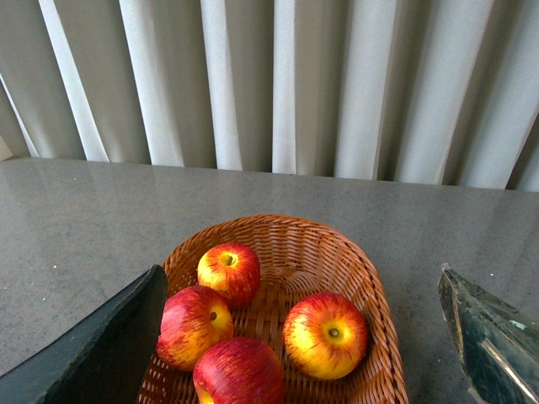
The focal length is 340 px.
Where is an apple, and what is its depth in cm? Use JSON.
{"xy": [240, 370], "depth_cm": 23.3}
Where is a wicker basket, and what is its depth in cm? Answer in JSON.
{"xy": [307, 258], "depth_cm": 42.9}
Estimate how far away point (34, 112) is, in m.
0.714
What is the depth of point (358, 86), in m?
0.583
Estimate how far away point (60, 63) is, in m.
0.624
